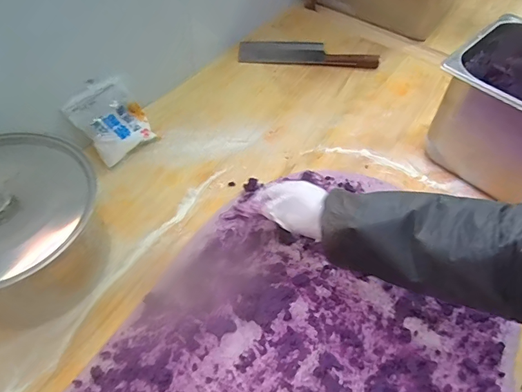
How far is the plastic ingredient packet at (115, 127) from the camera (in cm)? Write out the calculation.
Opposite edges: (86, 81), (132, 149)
True span across the view ~ 14.2 cm
Span in pixels = sqrt((132 - 86)**2 + (149 - 81)**2) = 82 px
Focal length ~ 390 px
Depth = focal length * true span / span in pixels = 390 * 14.2 / 82 = 67.5 cm
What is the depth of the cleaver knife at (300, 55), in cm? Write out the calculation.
Opposite edges: (238, 50), (379, 57)
True span across the view ~ 33.6 cm
Span in pixels = sqrt((379 - 238)**2 + (57 - 50)**2) = 141 px
Depth = focal length * true span / span in pixels = 390 * 33.6 / 141 = 92.9 cm
